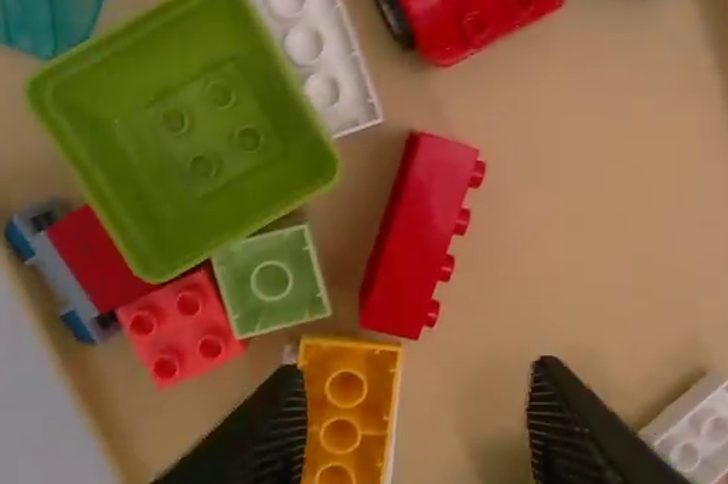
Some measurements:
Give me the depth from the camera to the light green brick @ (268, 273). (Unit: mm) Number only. 185
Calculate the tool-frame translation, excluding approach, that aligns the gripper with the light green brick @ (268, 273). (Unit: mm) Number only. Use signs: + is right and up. [-50, -34]
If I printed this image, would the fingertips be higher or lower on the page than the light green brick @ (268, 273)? lower
